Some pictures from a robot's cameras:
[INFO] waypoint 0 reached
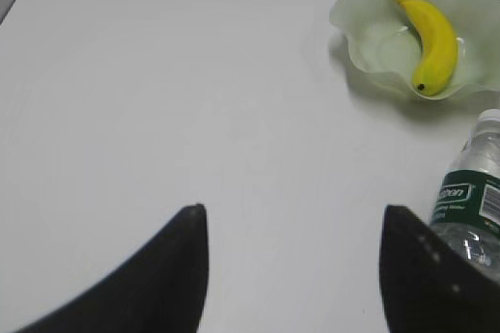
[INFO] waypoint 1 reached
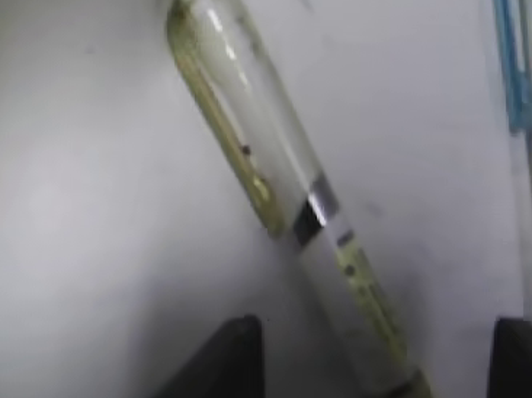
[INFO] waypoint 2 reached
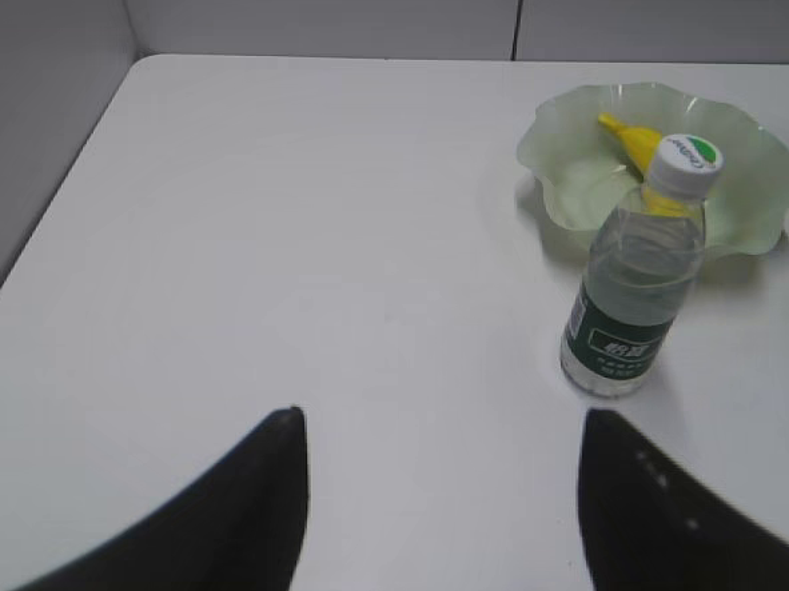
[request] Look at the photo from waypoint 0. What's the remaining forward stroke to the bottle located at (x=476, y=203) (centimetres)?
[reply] around 20.7 cm
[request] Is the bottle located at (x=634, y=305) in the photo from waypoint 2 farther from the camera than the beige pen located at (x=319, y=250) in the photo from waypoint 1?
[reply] yes
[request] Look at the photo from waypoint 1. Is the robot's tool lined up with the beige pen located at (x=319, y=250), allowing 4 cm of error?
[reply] yes
